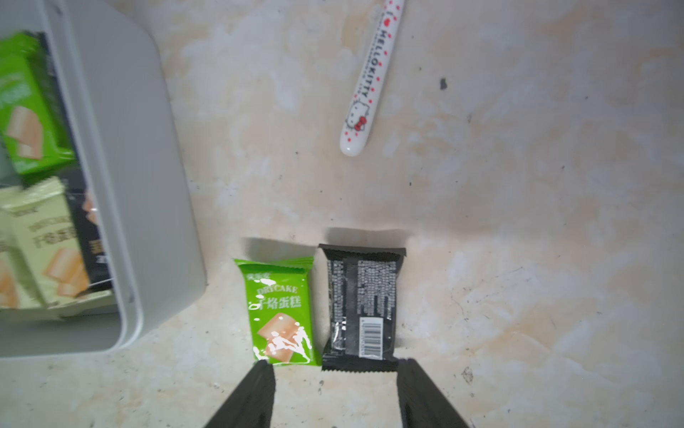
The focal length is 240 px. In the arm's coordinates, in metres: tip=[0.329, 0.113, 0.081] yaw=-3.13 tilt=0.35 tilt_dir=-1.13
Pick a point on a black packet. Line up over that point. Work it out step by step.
Black packet: pixel (362, 269)
Spot straight below the gripper: (352, 296)
Offset right in the image ≈ 0.005 m
Offset up in the image ≈ 0.016 m
Image right, in the arm's axes = (cos(yaw), sin(yaw)) = (cos(-3.13), sin(-3.13)) = (-1.000, -0.012)
Image up, in the arm's axes = (-sin(yaw), cos(yaw)) = (0.012, -1.000)
Move = offset right × image right + offset up × image up = 0.005 × (-1.000, -0.012) + 0.016 × (0.012, -1.000) = (-0.005, -0.016) m
Goal = tip + move = (0.329, 0.113) + (-0.005, -0.016) = (0.324, 0.097) m
Distance to move = √((-0.005)² + (-0.016)²) = 0.017 m
Lined up to begin with (within 0.02 m)? 0.017 < 0.02, so yes
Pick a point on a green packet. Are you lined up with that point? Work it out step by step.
Green packet: pixel (276, 283)
Spot straight below the gripper: (352, 296)
Offset right in the image ≈ -0.049 m
Offset up in the image ≈ 0.005 m
Image right, in the arm's axes = (cos(yaw), sin(yaw)) = (cos(-3.13), sin(-3.13)) = (-1.000, -0.012)
Image up, in the arm's axes = (-sin(yaw), cos(yaw)) = (0.012, -1.000)
Move = offset right × image right + offset up × image up = -0.049 × (-1.000, -0.012) + 0.005 × (0.012, -1.000) = (0.049, -0.004) m
Goal = tip + move = (0.329, 0.113) + (0.049, -0.004) = (0.378, 0.109) m
Distance to move = √(0.049² + (-0.004)²) = 0.049 m
Lined up (within 0.02 m)? 0.049 ≥ 0.02, so no
